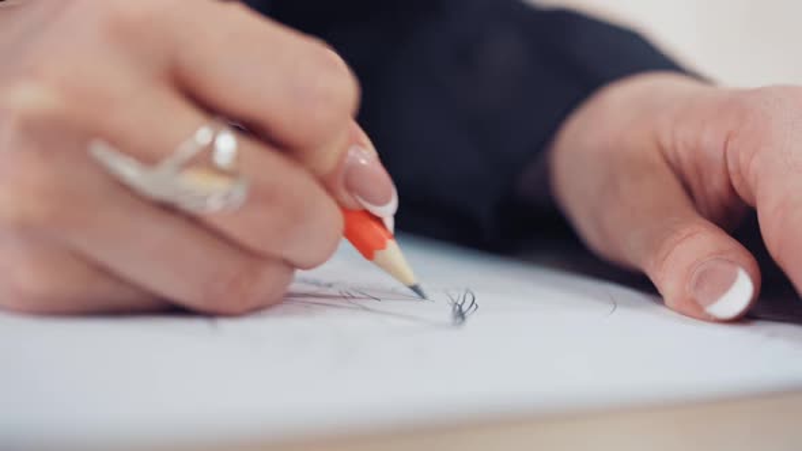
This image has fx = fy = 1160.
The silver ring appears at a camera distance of 0.238 meters.
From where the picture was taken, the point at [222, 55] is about 0.240 meters away.
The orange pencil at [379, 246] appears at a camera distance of 0.280 meters.
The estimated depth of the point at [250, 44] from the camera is 0.244 meters.
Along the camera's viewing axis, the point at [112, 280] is 0.251 meters out.
